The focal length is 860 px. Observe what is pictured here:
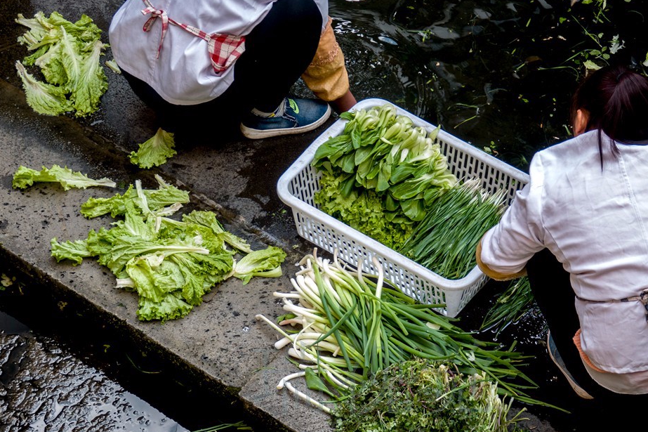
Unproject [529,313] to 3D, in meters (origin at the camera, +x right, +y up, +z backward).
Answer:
(0.89, -0.42, -3.71)

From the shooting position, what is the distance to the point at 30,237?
12.7 ft

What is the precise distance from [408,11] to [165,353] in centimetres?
246

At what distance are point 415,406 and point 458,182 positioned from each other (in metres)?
1.13

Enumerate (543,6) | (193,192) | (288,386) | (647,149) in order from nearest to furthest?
(647,149), (288,386), (193,192), (543,6)

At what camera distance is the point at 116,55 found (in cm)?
392

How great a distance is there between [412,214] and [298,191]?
552 mm

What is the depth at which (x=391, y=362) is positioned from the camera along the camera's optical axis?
3364 mm

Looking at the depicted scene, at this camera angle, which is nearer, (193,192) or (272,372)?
(272,372)

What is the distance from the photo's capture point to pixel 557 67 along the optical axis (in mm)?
4628

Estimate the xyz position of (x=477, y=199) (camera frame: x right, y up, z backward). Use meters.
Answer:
(0.67, 0.07, -3.75)

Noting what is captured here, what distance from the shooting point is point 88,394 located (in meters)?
3.77

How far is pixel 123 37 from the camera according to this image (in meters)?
3.80

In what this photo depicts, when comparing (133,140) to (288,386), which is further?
(133,140)

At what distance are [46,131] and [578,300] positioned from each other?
2.69 meters

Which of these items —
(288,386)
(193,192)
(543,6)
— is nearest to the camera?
(288,386)

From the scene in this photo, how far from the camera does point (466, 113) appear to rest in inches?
179

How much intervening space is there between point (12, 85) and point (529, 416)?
9.82 feet

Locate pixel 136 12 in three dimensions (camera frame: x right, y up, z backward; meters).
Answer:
(-0.79, 0.86, -3.70)

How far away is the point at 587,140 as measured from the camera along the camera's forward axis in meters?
2.76

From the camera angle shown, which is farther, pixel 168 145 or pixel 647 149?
pixel 168 145

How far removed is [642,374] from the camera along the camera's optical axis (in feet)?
9.51

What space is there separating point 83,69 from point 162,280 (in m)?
1.42
